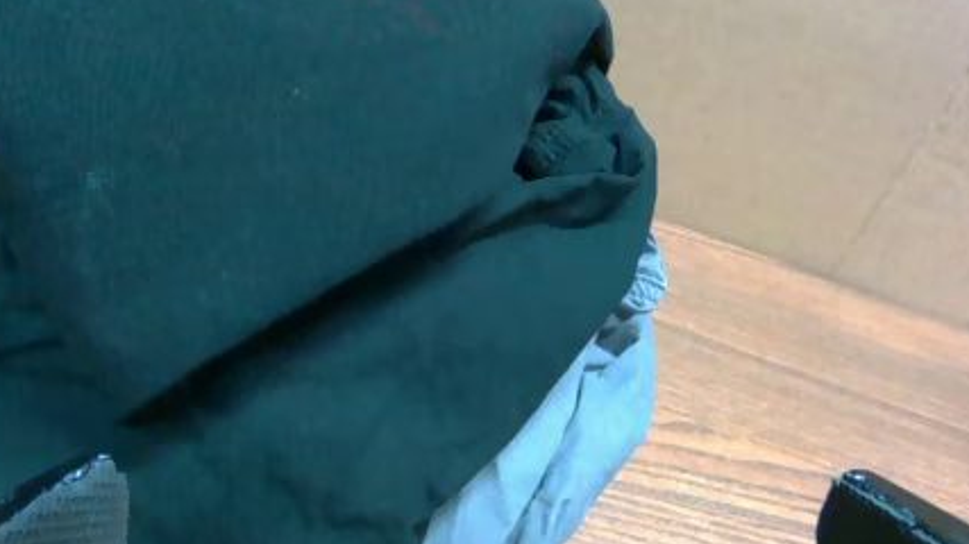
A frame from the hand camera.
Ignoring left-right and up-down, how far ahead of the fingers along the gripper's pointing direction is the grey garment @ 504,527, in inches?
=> 3.2
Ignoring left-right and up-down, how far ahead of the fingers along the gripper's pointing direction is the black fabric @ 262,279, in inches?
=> 2.1
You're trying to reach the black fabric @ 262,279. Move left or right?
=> left
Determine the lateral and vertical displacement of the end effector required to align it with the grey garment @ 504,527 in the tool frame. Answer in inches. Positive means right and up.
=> 0.3, -3.7
